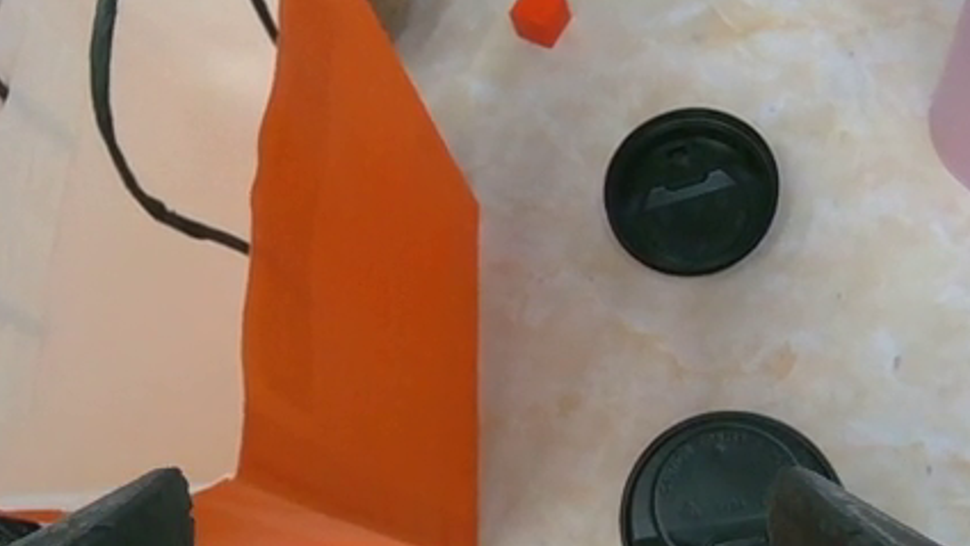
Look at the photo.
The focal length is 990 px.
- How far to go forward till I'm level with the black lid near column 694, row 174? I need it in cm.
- Roughly 33.9 centimeters.
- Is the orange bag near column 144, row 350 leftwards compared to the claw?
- Yes.
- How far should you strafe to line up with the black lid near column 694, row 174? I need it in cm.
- 10.8 centimeters to the right.
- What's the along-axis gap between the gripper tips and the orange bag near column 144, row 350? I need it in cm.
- Roughly 10.9 centimeters.
